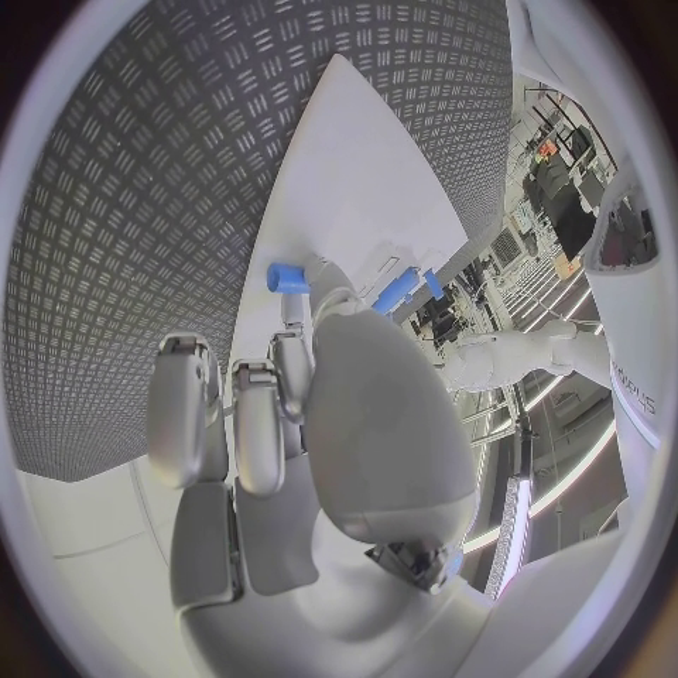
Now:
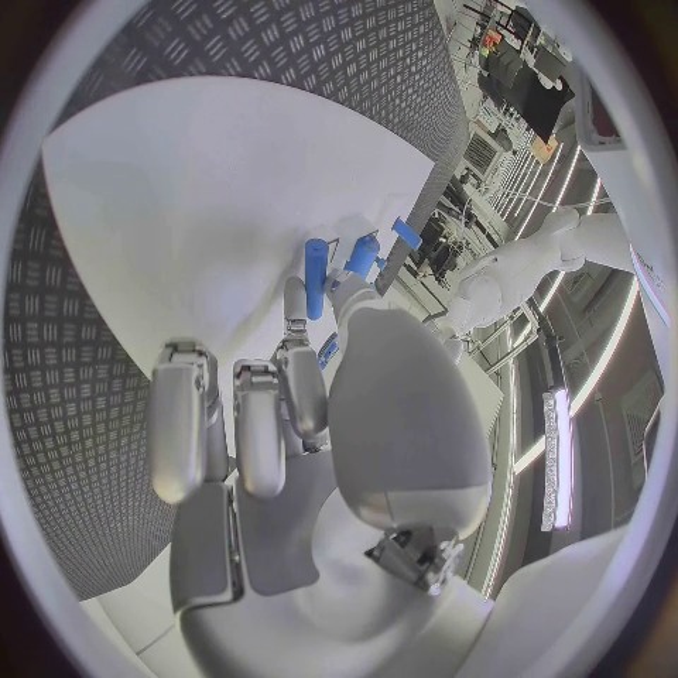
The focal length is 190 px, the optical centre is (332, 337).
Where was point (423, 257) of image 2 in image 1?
[427, 319]
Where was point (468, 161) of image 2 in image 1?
[493, 250]
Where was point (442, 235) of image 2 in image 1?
[451, 306]
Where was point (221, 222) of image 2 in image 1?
[359, 198]
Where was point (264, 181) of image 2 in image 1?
[387, 193]
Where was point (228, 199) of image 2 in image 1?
[369, 189]
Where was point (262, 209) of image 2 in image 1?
[376, 208]
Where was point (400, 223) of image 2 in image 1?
[430, 274]
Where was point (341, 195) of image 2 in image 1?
[410, 229]
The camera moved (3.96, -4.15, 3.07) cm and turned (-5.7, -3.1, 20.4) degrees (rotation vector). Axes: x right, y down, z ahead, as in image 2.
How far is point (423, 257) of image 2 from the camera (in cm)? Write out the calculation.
Match in image 1: (427, 319)
Lens distortion: too large to triangulate
Depth by eye ≈ 153.8 cm
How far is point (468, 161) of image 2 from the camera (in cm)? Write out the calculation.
Match in image 1: (493, 250)
Lens distortion: too large to triangulate
Depth by eye ≈ 150.6 cm
